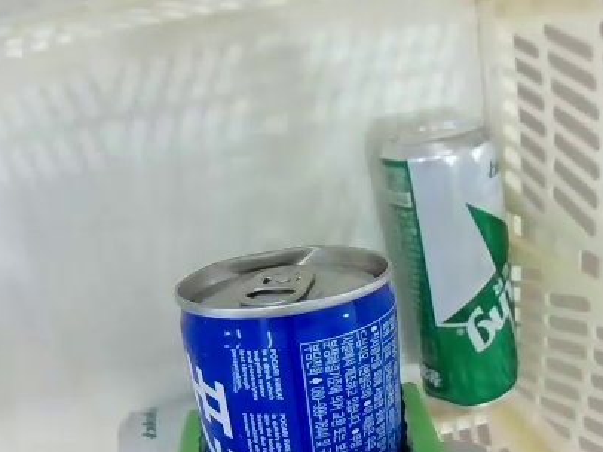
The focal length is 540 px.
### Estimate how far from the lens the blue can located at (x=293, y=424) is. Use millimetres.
The blue can located at (x=293, y=424) sits about 100 mm away.

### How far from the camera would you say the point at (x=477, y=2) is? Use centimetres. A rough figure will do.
That's 24 cm.

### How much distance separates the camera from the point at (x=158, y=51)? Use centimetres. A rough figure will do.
The depth is 23 cm.

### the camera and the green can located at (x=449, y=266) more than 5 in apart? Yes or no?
Yes.

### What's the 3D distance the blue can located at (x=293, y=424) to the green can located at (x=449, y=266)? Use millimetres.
About 149 mm.

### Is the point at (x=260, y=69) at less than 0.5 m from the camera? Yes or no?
Yes.

